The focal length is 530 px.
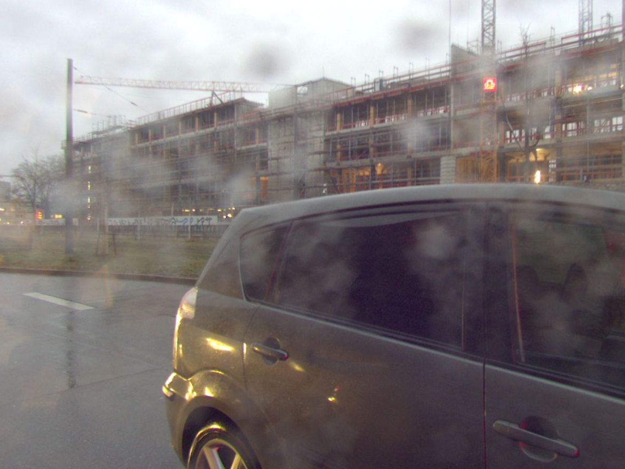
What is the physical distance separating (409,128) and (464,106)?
686 cm

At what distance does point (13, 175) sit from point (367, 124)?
125 ft

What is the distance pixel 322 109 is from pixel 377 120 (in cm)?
866

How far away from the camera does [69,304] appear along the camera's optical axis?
10.1m

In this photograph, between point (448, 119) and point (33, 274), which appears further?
point (448, 119)

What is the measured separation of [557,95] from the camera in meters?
9.86

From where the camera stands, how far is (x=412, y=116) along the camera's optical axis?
183 ft

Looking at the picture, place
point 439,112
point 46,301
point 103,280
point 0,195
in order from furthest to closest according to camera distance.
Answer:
point 439,112 > point 0,195 > point 103,280 > point 46,301

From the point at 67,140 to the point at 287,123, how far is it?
44504 mm

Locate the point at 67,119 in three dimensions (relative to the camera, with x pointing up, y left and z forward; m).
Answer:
(5.74, 12.40, 28.23)

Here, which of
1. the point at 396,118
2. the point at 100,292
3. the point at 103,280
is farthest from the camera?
the point at 396,118

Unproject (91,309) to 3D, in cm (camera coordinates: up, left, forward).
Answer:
(-122, 365, 931)

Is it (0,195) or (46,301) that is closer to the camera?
(46,301)

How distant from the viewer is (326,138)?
6432 centimetres

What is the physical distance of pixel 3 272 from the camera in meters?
16.4

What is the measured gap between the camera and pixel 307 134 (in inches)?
2685

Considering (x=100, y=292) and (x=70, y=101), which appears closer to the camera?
(x=100, y=292)

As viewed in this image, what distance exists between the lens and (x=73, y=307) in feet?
32.0

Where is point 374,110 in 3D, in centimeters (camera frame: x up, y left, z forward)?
(1373, -714, 5969)

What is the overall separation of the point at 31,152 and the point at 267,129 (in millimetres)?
47943

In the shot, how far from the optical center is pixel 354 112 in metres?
64.9

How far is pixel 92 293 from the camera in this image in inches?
446

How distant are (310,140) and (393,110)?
37.0 feet
